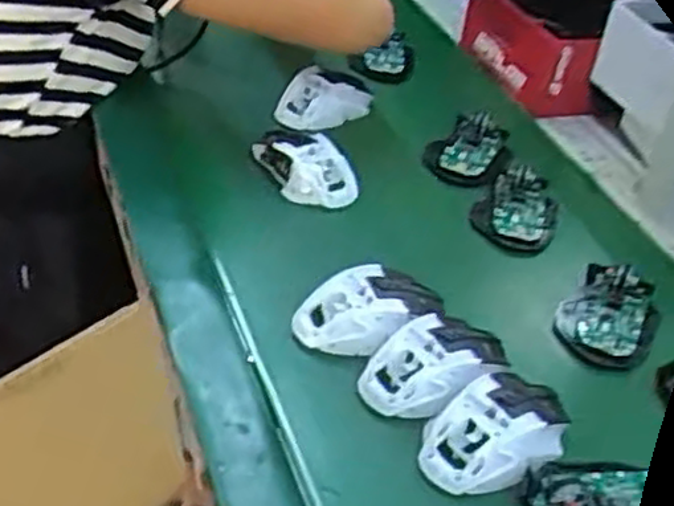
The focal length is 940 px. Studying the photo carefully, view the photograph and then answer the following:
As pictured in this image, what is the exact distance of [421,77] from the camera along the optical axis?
1009 millimetres

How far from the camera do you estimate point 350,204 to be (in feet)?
2.695

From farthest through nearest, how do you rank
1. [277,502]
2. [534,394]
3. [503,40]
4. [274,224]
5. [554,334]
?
1. [503,40]
2. [274,224]
3. [554,334]
4. [534,394]
5. [277,502]

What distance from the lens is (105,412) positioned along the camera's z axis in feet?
1.677

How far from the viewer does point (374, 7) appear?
2.717ft

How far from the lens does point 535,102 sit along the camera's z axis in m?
1.019

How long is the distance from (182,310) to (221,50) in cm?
34.6

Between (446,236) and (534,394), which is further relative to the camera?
(446,236)

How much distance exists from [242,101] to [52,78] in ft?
0.679

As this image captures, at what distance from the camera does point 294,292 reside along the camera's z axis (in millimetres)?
768

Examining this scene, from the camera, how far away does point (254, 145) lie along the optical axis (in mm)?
839

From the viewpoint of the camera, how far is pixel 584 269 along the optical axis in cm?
76.6

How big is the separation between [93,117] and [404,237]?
314 millimetres

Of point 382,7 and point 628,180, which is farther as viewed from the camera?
point 628,180

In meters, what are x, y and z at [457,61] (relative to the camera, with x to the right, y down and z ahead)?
(0.135, -0.215, 1.050)

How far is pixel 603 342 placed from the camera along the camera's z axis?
28.19 inches

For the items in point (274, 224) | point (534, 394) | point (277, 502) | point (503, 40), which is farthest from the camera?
point (503, 40)

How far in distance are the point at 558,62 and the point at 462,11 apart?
0.239 metres

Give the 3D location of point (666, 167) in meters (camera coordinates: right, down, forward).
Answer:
(0.306, -0.079, 0.868)

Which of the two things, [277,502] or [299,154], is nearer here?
[277,502]

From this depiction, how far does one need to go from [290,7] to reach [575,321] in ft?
1.239

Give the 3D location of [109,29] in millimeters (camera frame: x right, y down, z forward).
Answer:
(-209, -205, 859)

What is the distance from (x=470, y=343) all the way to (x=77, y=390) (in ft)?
0.939
